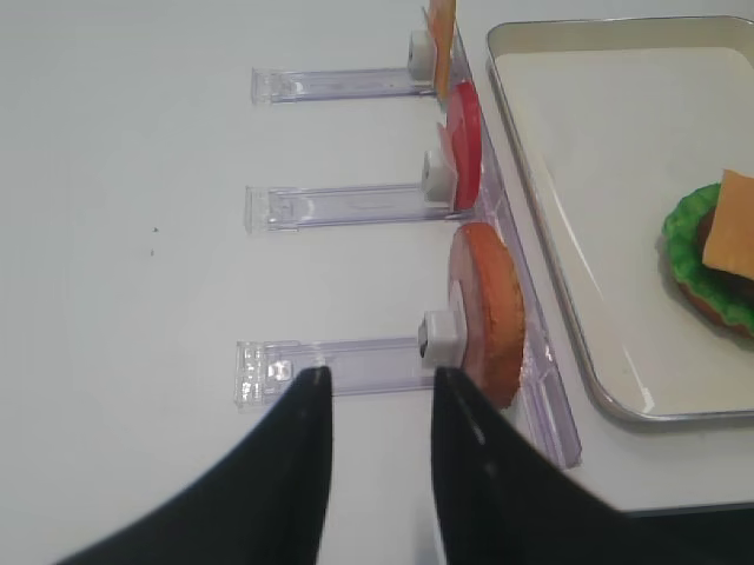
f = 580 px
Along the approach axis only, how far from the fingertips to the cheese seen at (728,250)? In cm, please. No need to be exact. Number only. 20
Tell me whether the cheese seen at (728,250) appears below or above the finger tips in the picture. above
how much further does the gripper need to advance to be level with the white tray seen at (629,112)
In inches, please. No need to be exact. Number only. 15
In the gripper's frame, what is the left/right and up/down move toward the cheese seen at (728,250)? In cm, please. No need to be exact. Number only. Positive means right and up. [+20, -5]
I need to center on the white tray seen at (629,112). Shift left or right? right
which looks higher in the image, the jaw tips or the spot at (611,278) the spot at (611,278)
